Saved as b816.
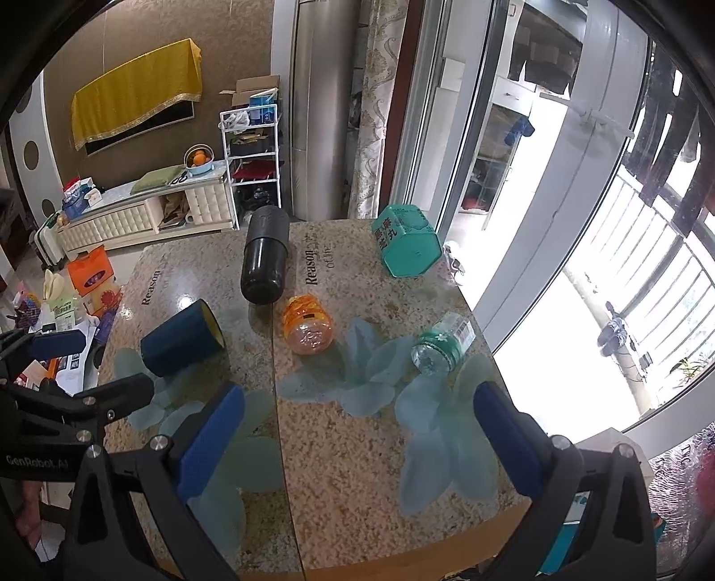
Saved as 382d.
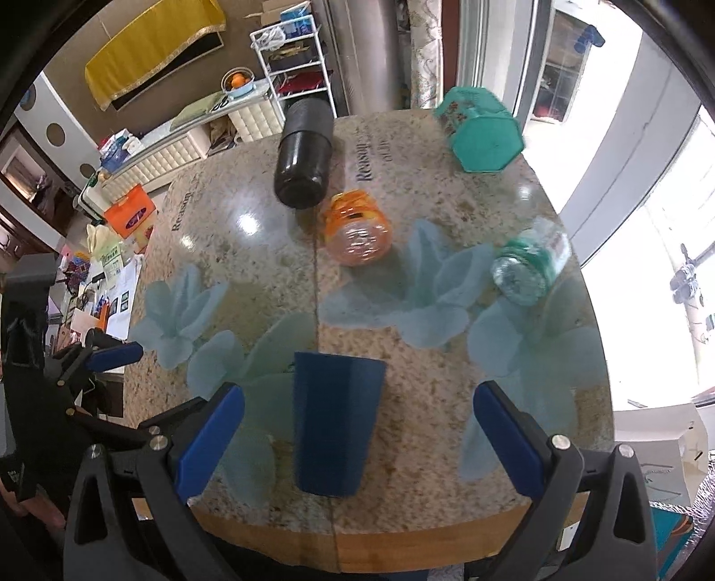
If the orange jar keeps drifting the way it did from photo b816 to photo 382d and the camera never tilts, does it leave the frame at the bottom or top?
top
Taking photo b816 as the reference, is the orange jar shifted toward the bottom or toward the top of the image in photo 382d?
toward the top
